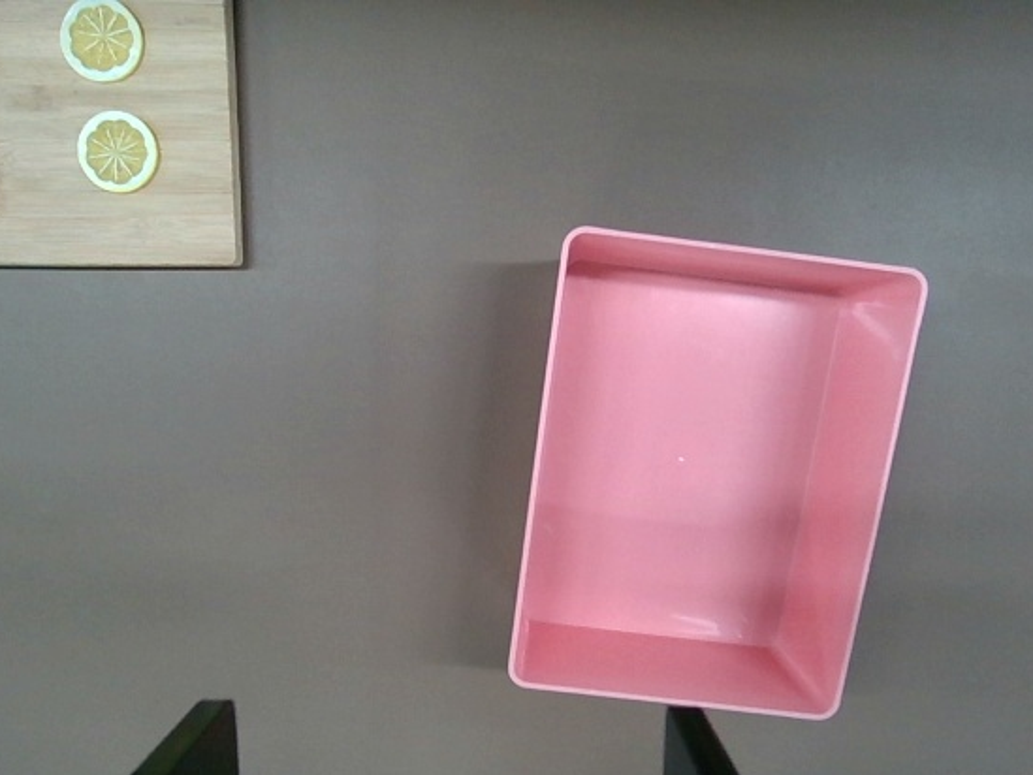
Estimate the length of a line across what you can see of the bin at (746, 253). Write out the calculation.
True size ≈ 25.4 cm
Opposite edges: (536, 454), (883, 499)
Apparent size = √((883 − 536)² + (499 − 454)²) = 350 px
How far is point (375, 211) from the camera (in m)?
0.563
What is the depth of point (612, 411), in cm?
58.4
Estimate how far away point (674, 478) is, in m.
0.592
